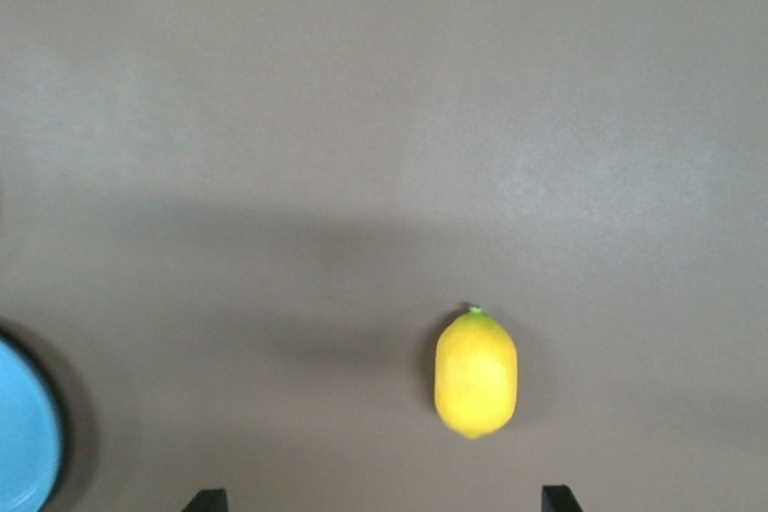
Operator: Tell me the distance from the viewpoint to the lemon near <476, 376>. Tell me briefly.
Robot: Approximately 0.339 m.
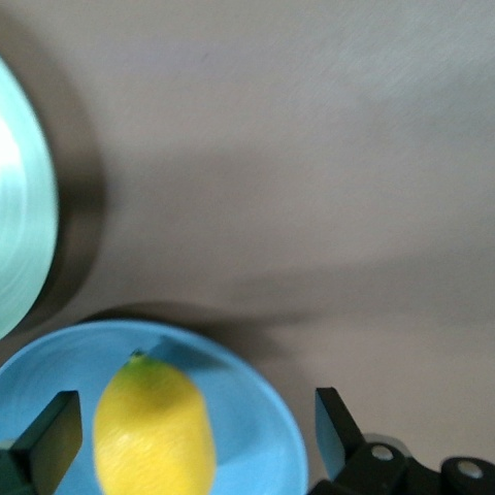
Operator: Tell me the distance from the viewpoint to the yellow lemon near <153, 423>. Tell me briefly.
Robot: Approximately 0.190 m.
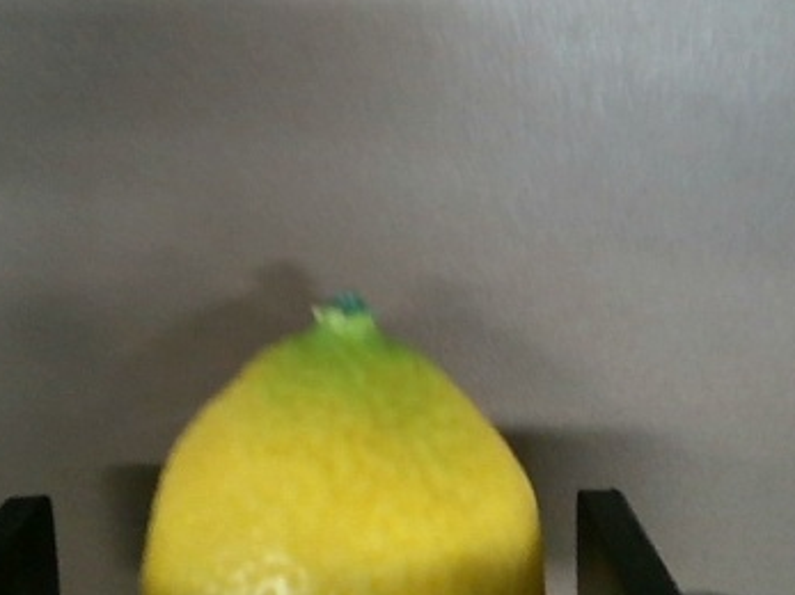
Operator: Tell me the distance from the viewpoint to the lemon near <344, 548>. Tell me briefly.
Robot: Approximately 0.108 m.
